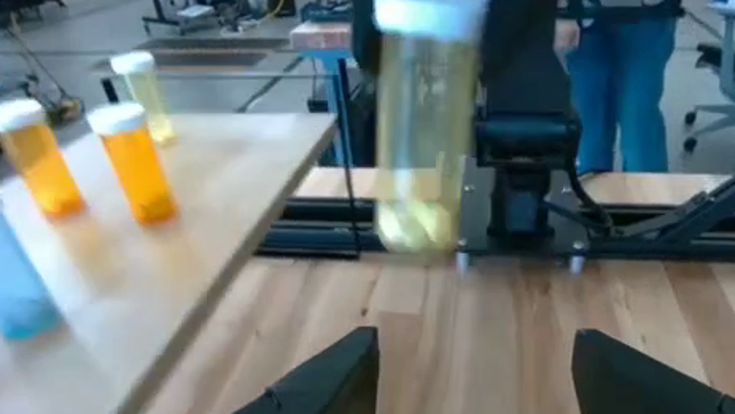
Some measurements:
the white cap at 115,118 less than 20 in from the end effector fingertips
yes
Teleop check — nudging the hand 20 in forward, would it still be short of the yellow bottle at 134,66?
no
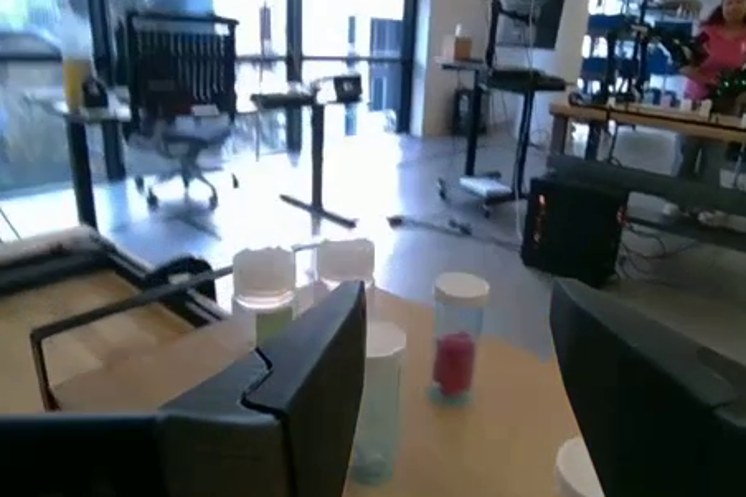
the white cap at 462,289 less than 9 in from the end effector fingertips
yes
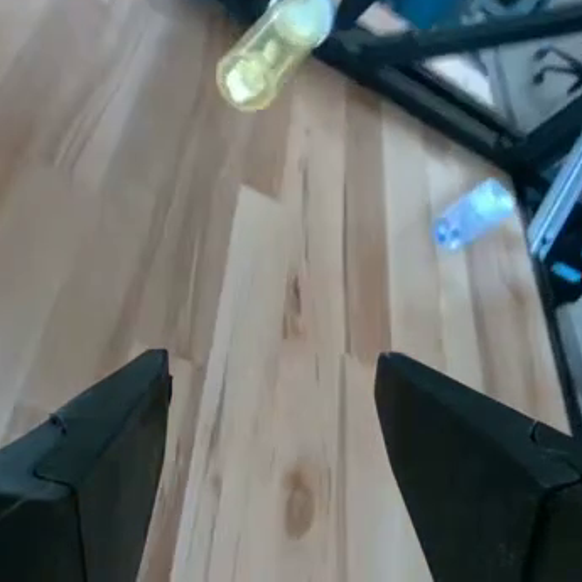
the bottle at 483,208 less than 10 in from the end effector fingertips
no
